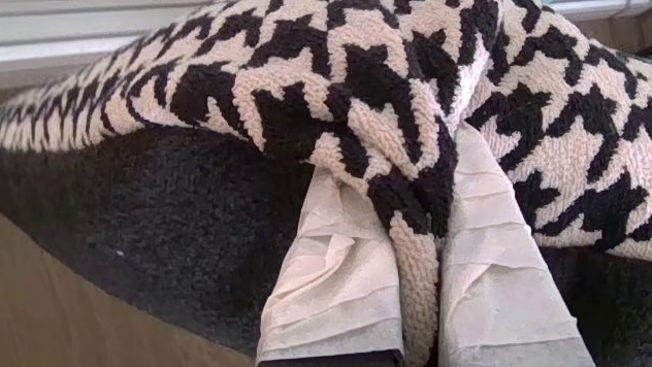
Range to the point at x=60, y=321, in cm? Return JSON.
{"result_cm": 87.2}

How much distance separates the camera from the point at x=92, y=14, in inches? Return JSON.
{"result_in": 38.0}

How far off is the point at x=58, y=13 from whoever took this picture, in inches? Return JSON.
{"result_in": 36.7}

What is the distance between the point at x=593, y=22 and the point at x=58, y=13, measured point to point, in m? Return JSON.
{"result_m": 1.453}

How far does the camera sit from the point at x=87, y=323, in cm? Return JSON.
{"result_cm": 89.2}

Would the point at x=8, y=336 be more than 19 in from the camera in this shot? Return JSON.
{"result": true}

